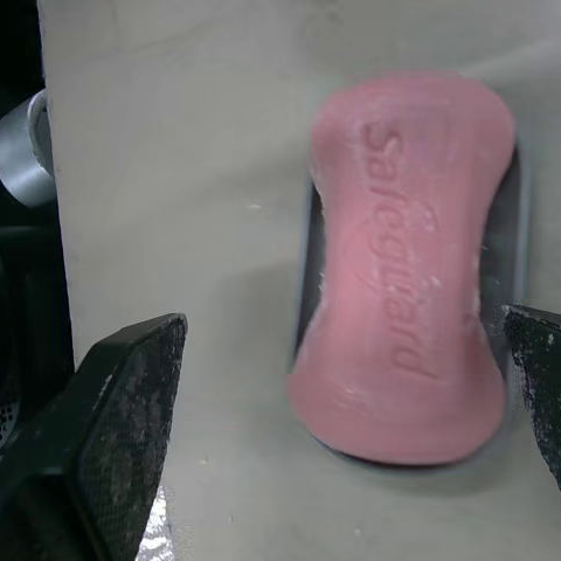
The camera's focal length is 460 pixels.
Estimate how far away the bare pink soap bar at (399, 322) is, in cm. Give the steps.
Actual size ≈ 8.1 cm
Edge pixels: (394, 463), (408, 74)
Apparent size = √((408 - 394)² + (463 - 74)²) = 389 px
Distance from the camera = focal length × actual size / apparent size = 460 × 8.1 / 389 = 9.6 cm
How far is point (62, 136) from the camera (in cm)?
15.4
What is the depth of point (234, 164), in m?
0.136
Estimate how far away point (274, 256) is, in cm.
12.8
